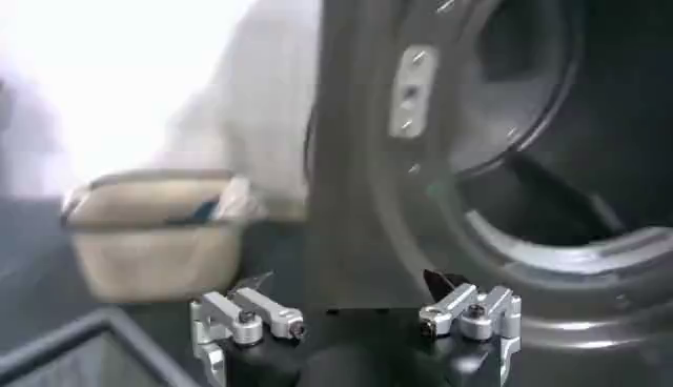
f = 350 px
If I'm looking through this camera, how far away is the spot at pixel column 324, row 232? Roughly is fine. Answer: 0.39 m
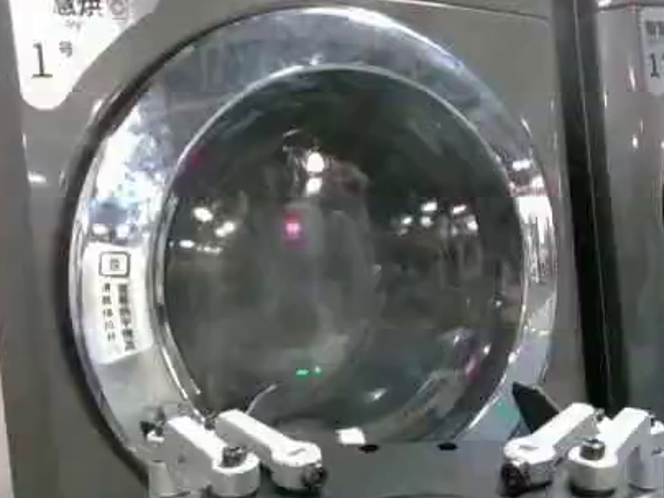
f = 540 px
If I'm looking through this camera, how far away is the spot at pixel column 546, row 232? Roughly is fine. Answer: 0.64 m
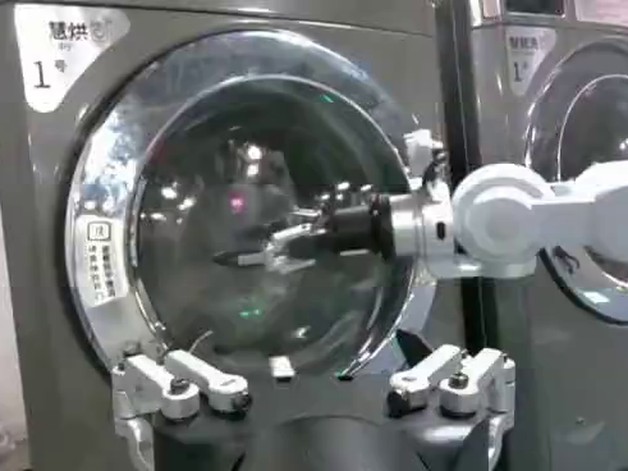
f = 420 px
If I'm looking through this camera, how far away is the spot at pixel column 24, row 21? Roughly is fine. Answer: 0.45 m
